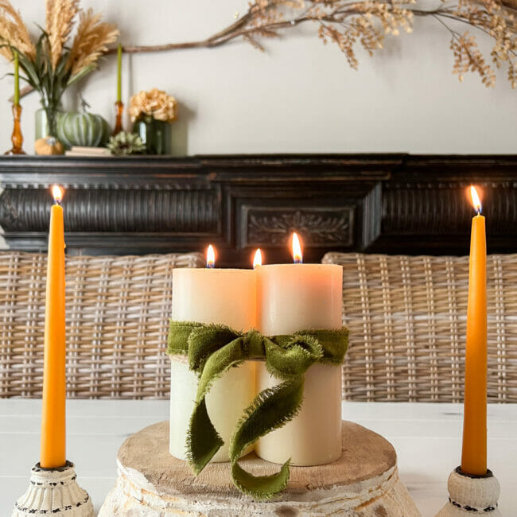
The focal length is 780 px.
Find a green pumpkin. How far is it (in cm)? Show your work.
Location: (83, 130)
Edges: (57, 126), (110, 132)
Size in the image = sqrt((110 - 57)^2 + (132 - 126)^2) = 53 px
True size ≈ 15.9 cm
Distance = focal length * true size / size in the image = 780 * 15.9 / 53 = 234.0 cm
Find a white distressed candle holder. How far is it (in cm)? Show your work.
Location: (471, 495)
Edges: (436, 515), (499, 490)
Size in the image = sqrt((499 - 436)^2 + (515 - 490)^2) = 68 px
True size ≈ 5.8 cm
Distance = focal length * true size / size in the image = 780 * 5.8 / 68 = 66.5 cm
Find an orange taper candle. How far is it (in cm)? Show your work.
Location: (476, 351)
Edges: (473, 187), (473, 473)
Size in the image = 473 - 187 = 286 px
True size ≈ 24.9 cm
Distance = focal length * true size / size in the image = 780 * 24.9 / 286 = 67.9 cm
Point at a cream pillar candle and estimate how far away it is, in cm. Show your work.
Location: (322, 382)
Edges: (298, 264), (308, 464)
Size in the image = sqrt((308 - 298)^2 + (464 - 264)^2) = 200 px
True size ≈ 17.7 cm
Distance = focal length * true size / size in the image = 780 * 17.7 / 200 = 69.0 cm
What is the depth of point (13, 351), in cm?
150.4
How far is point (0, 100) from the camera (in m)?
2.514
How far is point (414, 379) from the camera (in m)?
1.501
